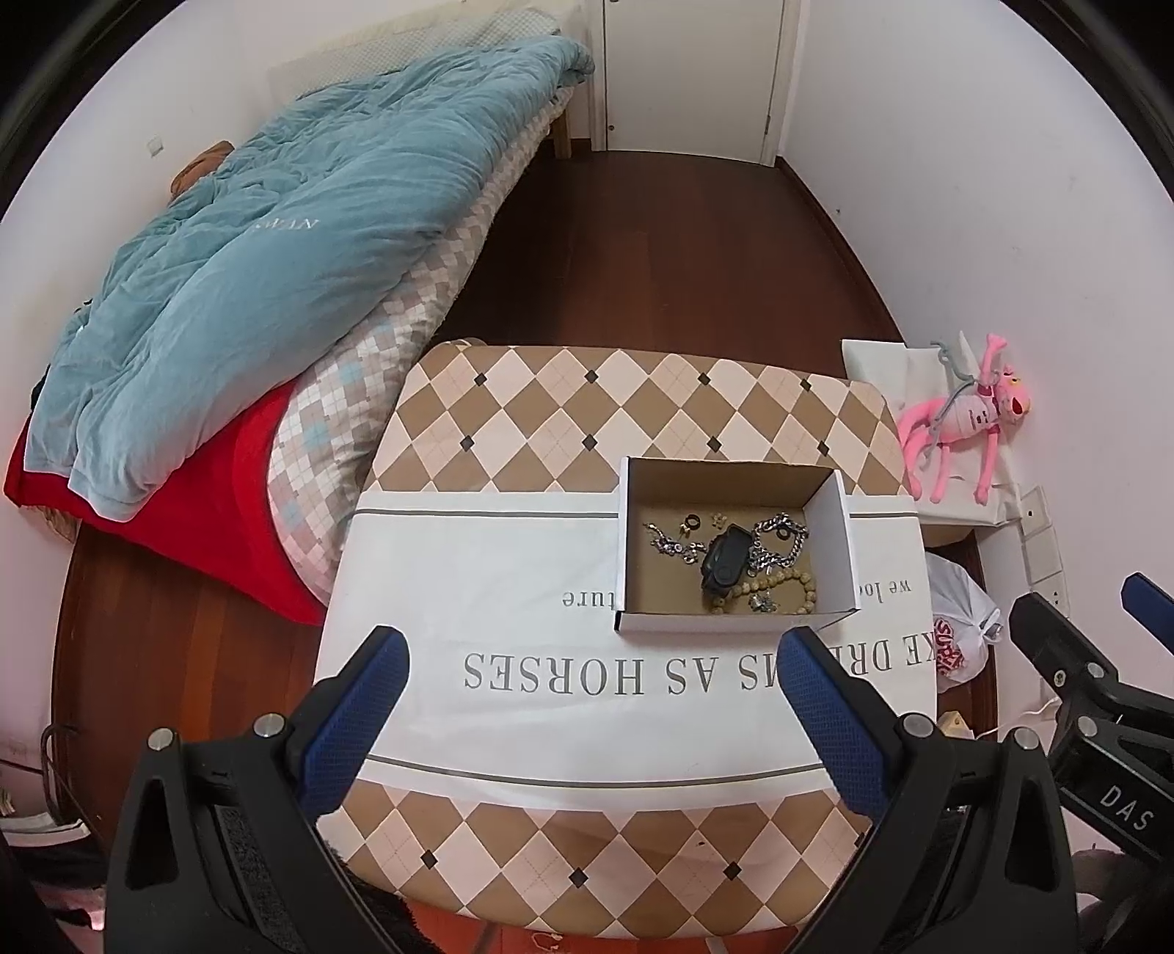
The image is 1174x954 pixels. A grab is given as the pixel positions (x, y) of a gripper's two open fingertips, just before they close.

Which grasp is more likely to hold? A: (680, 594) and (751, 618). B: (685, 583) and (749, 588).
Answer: B

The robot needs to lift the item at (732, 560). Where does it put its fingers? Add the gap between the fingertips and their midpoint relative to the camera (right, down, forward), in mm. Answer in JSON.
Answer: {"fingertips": [[694, 554], [748, 579]], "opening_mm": 48, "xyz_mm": [105, 54, 345]}

